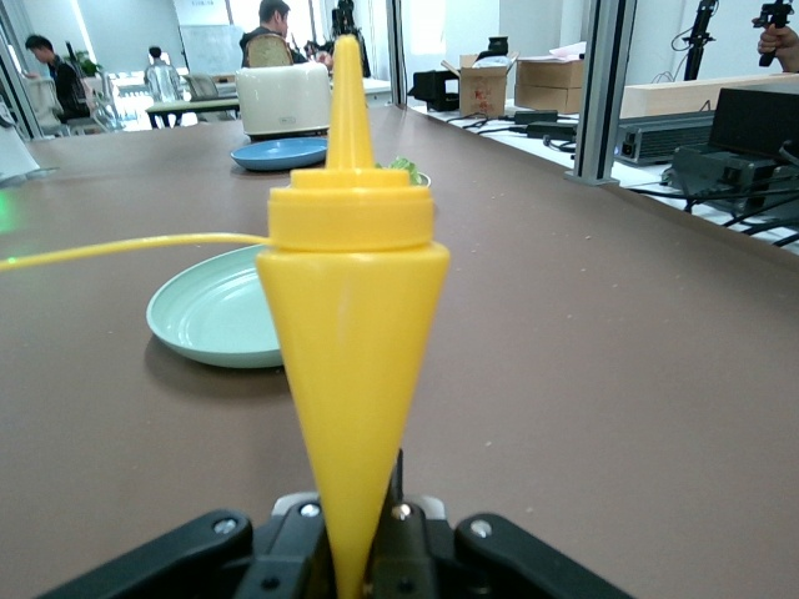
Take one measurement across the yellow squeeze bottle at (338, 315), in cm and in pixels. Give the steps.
Actual size: about 3.4 cm
Edge pixels: (267, 297), (426, 338)
Size in the image = sqrt((426 - 267)^2 + (338 - 297)^2) = 164 px
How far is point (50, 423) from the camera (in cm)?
28.6
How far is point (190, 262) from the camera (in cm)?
50.5
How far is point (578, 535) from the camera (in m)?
0.203
